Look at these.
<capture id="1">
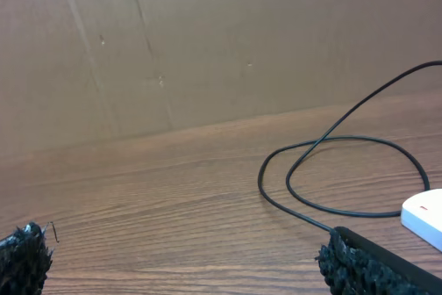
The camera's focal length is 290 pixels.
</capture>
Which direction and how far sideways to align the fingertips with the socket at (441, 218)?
Right by 231 mm
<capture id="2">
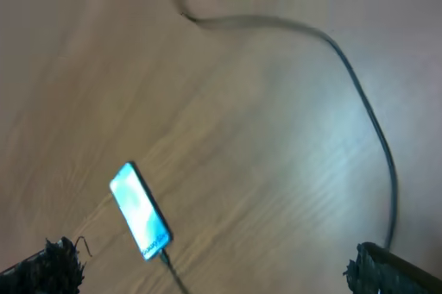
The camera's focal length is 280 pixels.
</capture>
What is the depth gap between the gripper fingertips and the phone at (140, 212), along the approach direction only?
~316 mm
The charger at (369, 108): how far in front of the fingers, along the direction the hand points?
~221 mm
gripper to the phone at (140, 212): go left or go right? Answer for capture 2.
Left
